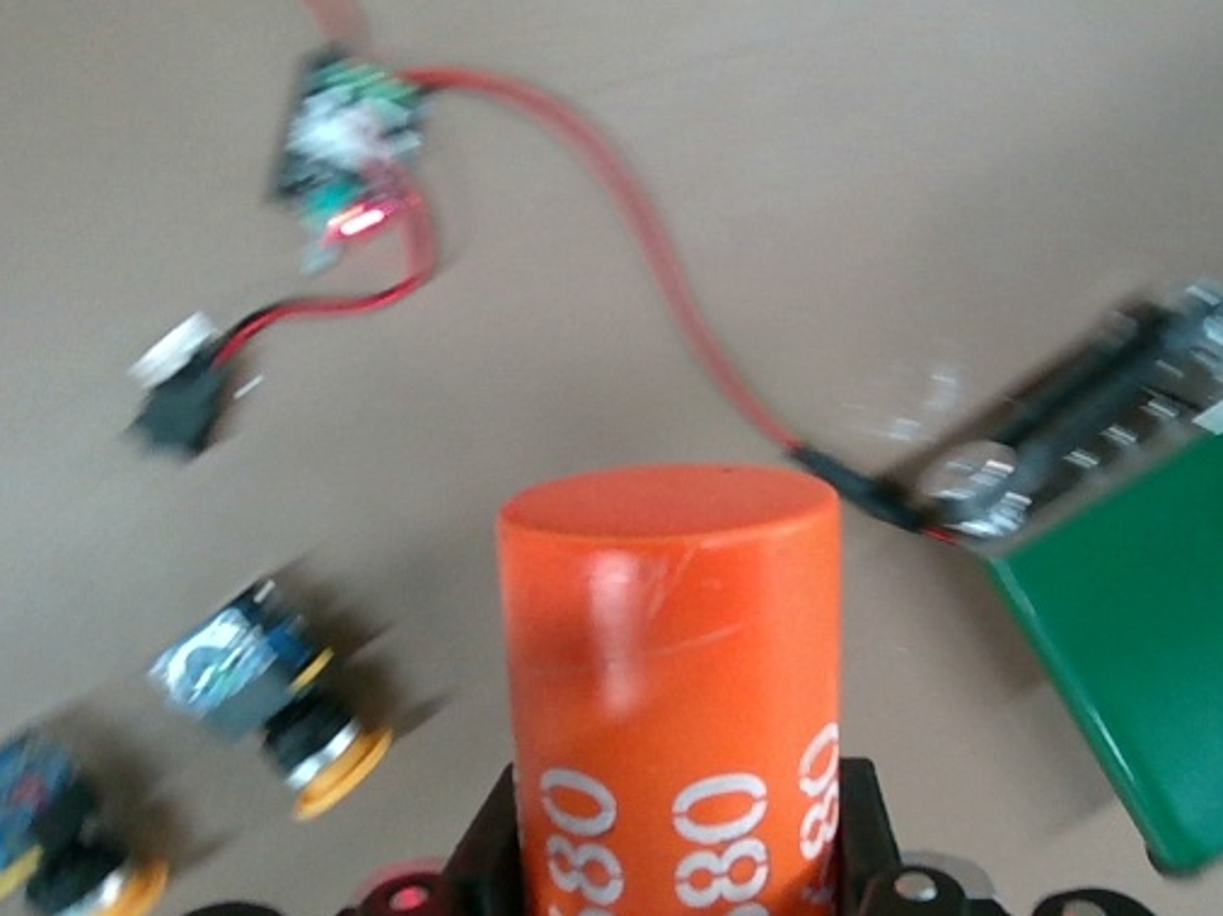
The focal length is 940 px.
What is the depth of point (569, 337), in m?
0.327
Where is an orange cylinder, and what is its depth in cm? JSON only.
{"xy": [670, 588], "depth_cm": 10.8}
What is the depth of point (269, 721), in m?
0.324
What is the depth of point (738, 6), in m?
0.306
